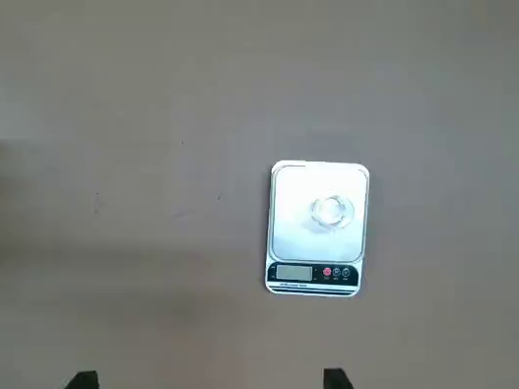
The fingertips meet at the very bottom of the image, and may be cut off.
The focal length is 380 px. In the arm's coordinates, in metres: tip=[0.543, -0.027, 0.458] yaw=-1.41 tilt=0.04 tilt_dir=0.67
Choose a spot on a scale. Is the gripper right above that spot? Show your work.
Scale: pixel (318, 199)
Going straight down, the gripper lands at: (237, 249)
Offset right in the image ≈ 0.122 m
Offset up in the image ≈ 0.077 m
Image right, in the arm's axes = (cos(yaw), sin(yaw)) = (cos(-1.41), sin(-1.41)) = (0.160, -0.987)
Image up, in the arm's axes = (-sin(yaw), cos(yaw)) = (0.987, 0.160)
Move = offset right * image right + offset up * image up = 0.122 * (0.160, -0.987) + 0.077 * (0.987, 0.160) = (0.096, -0.108) m
Goal = tip + move = (0.543, -0.027) + (0.096, -0.108) = (0.639, -0.135) m
Distance to move = sqrt(0.096^2 + (-0.108)^2) = 0.144 m
Lined up (within 0.02 m)? 0.144 >= 0.02, so no
